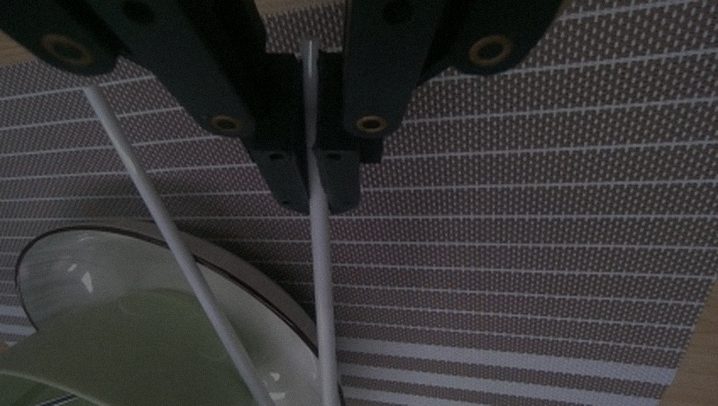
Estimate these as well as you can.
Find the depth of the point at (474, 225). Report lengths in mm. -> ~138 mm.
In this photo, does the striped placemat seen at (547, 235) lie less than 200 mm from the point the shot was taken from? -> Yes.
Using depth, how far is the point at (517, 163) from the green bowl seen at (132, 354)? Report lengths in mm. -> ~157 mm.
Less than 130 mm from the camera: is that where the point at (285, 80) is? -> Yes.
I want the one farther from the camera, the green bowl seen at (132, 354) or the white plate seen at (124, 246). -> The white plate.
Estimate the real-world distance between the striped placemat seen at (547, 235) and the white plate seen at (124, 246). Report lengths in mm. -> ~190 mm.
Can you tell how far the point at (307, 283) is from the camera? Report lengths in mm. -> ~177 mm.
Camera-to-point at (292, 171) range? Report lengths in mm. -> ~85 mm.
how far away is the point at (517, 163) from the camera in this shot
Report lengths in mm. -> ~121 mm.
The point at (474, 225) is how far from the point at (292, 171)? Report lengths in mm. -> ~81 mm.
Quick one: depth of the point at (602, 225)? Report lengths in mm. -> ~125 mm.
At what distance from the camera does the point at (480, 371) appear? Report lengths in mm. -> ~181 mm.
